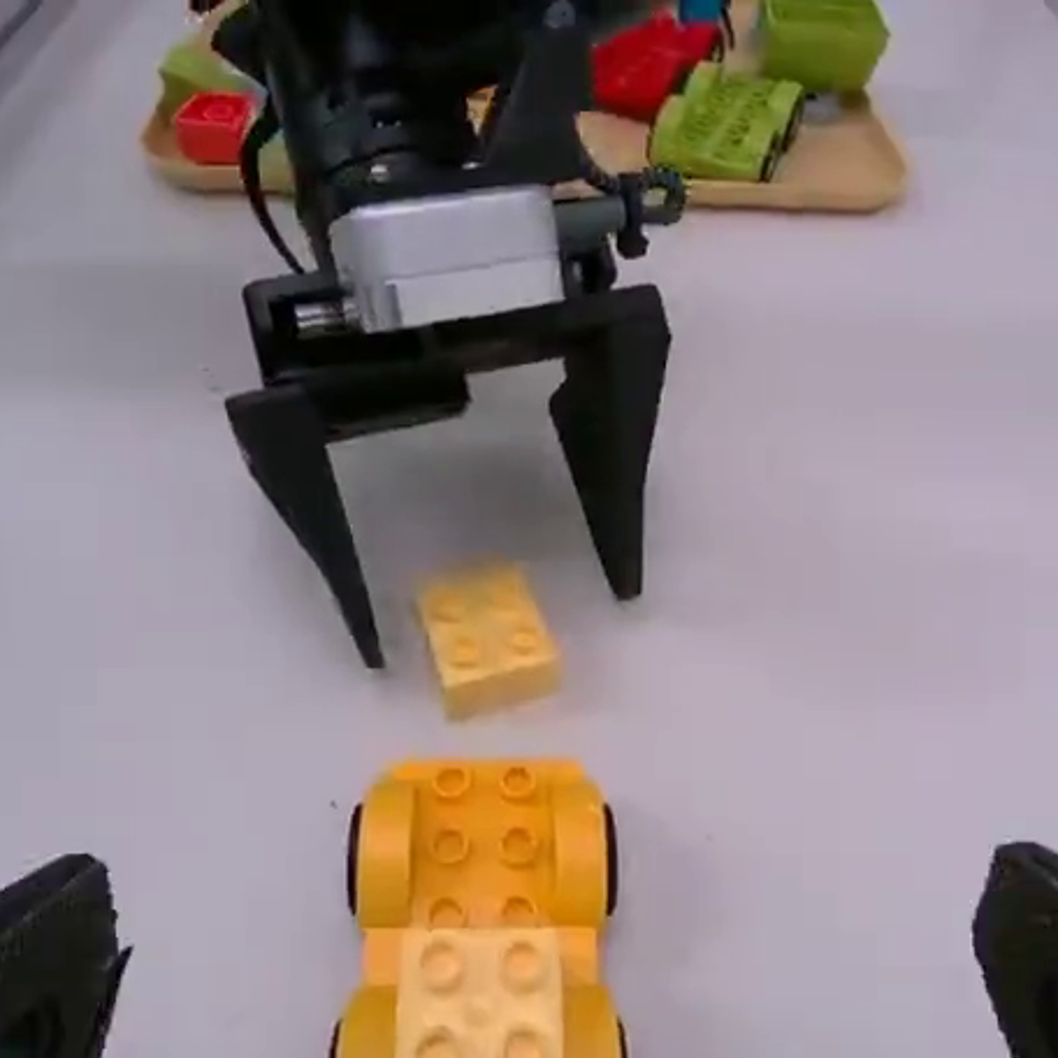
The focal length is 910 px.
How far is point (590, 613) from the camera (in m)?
0.28
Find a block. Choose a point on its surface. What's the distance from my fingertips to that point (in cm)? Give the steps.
Where the fingertips would meet: pixel (552, 901), depth ~ 9.5 cm
Block: pixel (493, 650), depth ~ 25.4 cm
Forward = object depth - fingertip depth = 25.4 - 9.5 = 15.9 cm
Right of the fingertips ~ -1.5 cm
Down from the fingertips ~ -1.2 cm
Distance = sqrt(forward**2 + right**2 + down**2) = sqrt(15.9**2 + (-1.5)**2 + (-1.2)**2) = 16.0 cm
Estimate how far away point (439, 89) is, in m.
0.24
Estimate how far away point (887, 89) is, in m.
0.55
